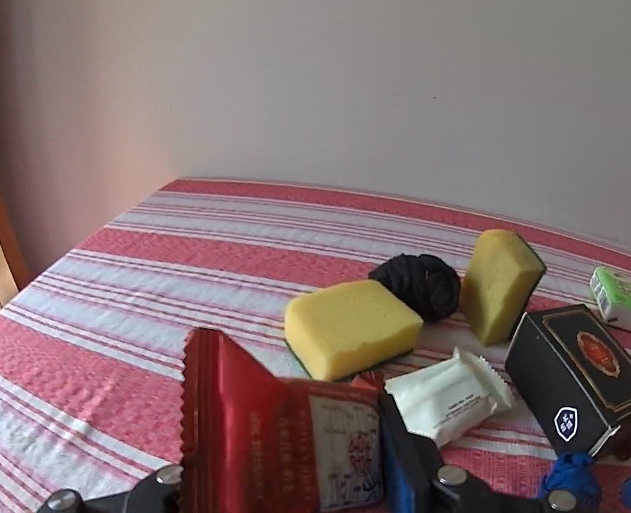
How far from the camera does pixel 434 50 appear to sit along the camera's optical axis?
38.8 cm

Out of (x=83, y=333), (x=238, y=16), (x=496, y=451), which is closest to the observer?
(x=496, y=451)

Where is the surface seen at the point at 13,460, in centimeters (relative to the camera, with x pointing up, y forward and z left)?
(-10.7, 14.0, 17.3)

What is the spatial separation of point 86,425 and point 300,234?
259mm

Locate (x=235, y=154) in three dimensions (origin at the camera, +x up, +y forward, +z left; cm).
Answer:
(14.6, 51.6, 11.2)

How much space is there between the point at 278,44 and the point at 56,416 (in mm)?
456

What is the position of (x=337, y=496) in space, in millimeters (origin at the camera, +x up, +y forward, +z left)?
(-57, 78, -5)

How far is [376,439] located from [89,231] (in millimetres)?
724

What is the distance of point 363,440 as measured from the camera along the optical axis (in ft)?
0.30

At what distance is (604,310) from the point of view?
0.26 meters

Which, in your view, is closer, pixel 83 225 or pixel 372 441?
pixel 372 441

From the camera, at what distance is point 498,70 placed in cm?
37.7

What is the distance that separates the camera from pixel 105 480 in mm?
142

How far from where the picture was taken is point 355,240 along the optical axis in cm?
36.3

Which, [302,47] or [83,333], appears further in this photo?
[302,47]

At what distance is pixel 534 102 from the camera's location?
0.38 meters

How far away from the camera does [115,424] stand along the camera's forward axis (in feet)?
0.57

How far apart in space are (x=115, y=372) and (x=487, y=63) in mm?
478

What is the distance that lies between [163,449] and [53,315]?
0.17 meters

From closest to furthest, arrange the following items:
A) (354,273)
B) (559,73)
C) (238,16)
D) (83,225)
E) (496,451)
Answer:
(496,451) < (354,273) < (559,73) < (238,16) < (83,225)

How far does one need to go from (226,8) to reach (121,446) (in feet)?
1.63

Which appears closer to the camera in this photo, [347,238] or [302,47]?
[347,238]

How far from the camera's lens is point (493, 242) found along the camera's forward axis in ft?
0.76
